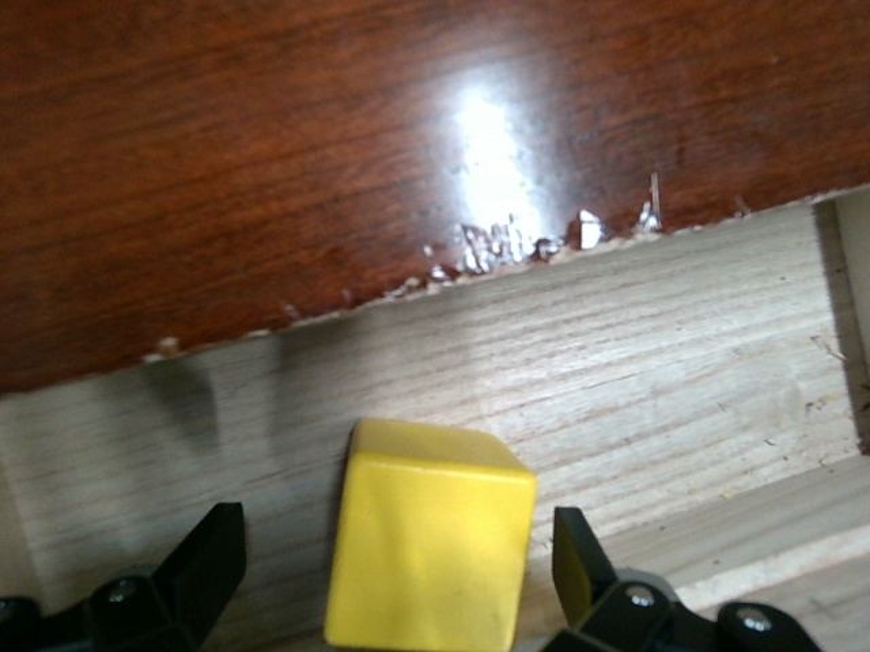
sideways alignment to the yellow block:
0.01 metres to the right
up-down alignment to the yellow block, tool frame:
0.02 metres up
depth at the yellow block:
0.14 metres
